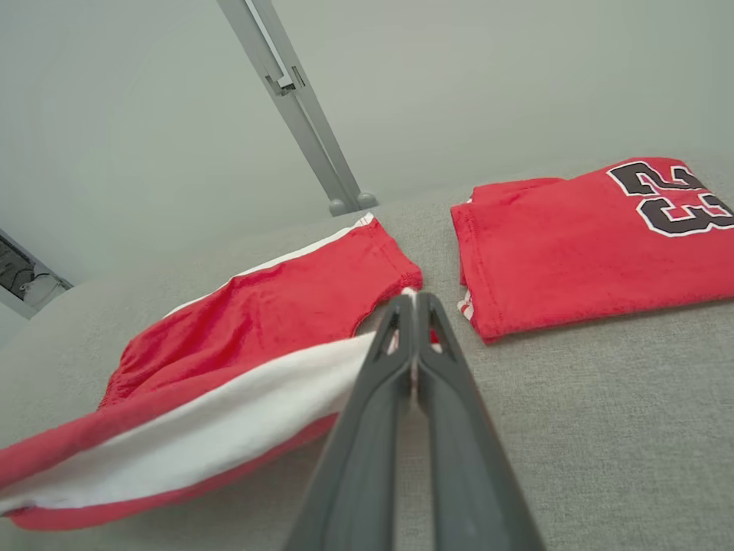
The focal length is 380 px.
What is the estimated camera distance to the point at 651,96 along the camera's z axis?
567 mm

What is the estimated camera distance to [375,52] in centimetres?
60.3

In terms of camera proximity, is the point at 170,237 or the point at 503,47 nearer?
the point at 503,47

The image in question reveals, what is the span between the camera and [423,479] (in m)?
0.221

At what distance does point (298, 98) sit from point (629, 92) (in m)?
0.561

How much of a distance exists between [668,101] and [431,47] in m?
0.400

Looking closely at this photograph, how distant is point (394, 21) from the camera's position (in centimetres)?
56.6

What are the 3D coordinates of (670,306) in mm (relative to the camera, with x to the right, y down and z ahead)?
(197, 20, 226)

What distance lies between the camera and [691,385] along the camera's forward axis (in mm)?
197

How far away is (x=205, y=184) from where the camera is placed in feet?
2.843

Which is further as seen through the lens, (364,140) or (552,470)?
(364,140)

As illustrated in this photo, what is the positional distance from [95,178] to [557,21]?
99.6cm

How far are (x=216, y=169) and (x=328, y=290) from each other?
594mm

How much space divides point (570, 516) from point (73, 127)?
1.050 m

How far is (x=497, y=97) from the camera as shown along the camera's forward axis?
2.020 feet

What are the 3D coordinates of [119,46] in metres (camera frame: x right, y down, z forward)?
(-0.433, -0.401, 0.675)

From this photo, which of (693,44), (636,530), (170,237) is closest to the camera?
(636,530)

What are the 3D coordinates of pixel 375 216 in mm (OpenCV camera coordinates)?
(10, -68, 444)

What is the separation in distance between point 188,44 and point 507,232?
0.651m

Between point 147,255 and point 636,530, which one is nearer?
point 636,530

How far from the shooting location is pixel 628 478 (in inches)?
7.14

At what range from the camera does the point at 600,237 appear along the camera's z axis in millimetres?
261

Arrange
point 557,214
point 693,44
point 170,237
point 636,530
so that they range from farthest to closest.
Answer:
point 170,237 > point 693,44 > point 557,214 > point 636,530
